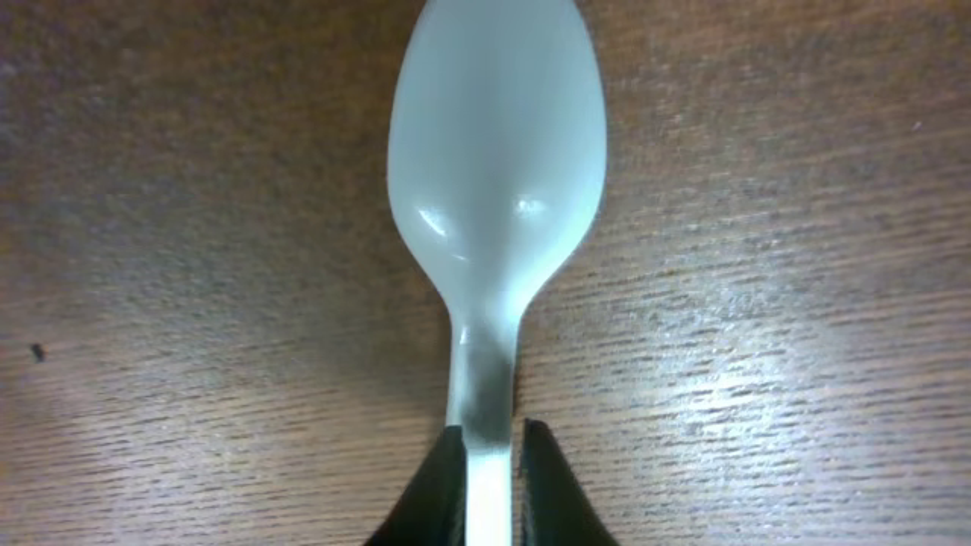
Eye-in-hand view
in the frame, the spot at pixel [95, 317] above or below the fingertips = above
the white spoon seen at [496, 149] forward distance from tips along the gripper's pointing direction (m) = 0.008
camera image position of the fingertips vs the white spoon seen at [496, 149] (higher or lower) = lower
